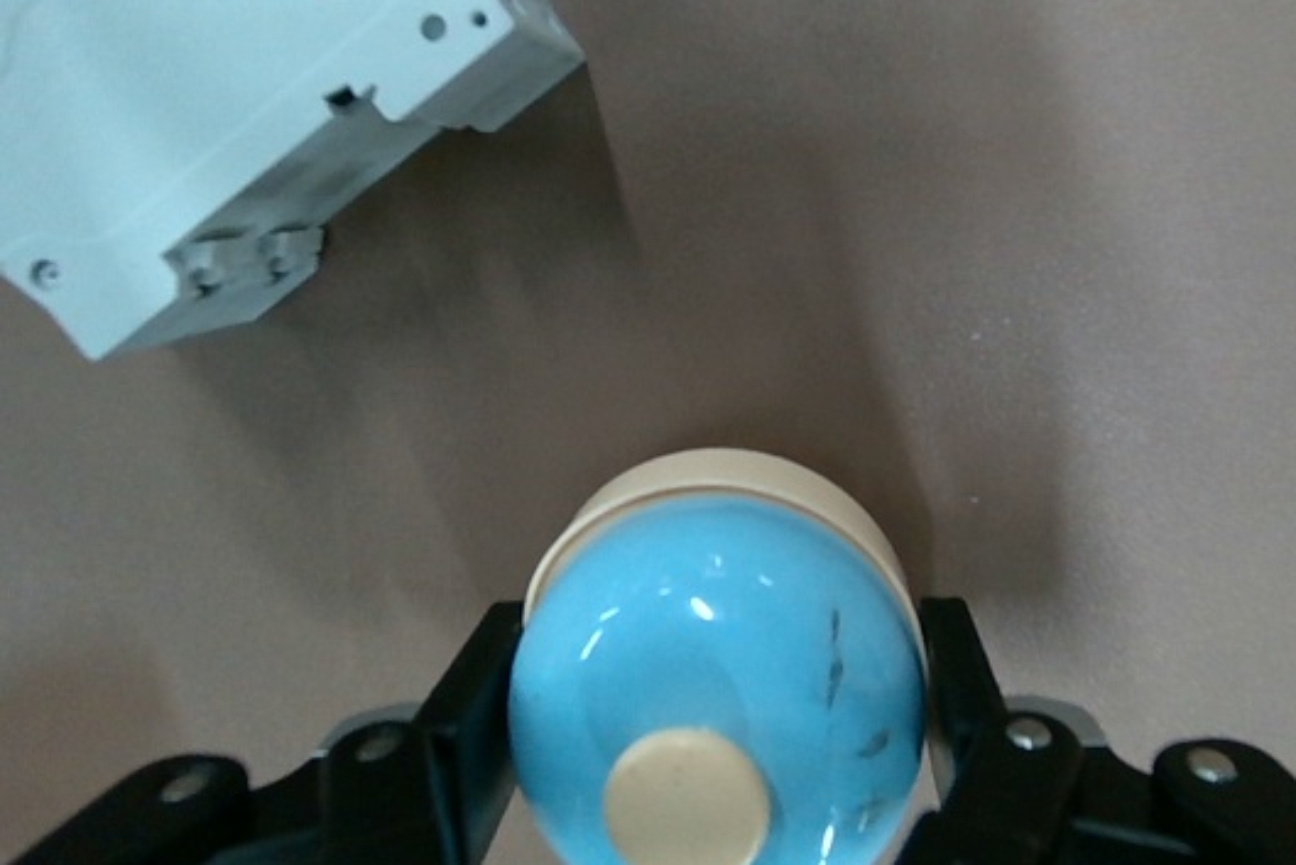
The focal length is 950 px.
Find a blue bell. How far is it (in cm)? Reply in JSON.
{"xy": [719, 687], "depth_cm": 11.7}
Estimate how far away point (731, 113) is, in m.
0.150
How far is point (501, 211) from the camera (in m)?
0.153
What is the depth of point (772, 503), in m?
0.135
